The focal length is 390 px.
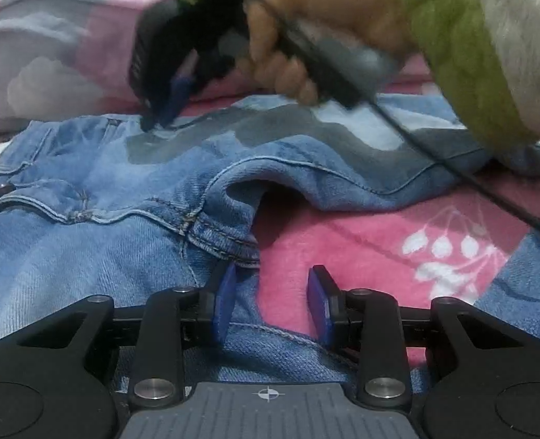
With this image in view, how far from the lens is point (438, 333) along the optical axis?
90 mm

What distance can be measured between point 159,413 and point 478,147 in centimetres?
22.1

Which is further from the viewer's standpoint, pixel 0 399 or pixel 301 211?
pixel 301 211

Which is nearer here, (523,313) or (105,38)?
(523,313)

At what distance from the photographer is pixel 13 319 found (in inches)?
4.76

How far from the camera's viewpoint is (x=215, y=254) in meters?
0.158

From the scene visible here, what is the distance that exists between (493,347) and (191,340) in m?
0.078

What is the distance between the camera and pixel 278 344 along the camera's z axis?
0.122 metres

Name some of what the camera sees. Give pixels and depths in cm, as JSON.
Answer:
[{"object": "jeans", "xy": [70, 258], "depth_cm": 15.2}, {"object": "bed", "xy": [372, 236], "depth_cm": 18.3}]

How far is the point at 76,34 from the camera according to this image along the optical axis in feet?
1.031

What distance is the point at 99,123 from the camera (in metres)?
0.338

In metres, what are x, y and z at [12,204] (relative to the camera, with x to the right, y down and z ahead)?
(-0.154, -0.006, 0.198)

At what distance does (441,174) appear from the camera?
0.204 metres

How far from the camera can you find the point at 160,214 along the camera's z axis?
0.167m

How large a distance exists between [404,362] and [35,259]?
0.152m

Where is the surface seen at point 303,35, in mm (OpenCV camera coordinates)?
(17, -96, 188)

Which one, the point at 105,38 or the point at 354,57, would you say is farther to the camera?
the point at 105,38

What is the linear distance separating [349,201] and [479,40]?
0.333 ft
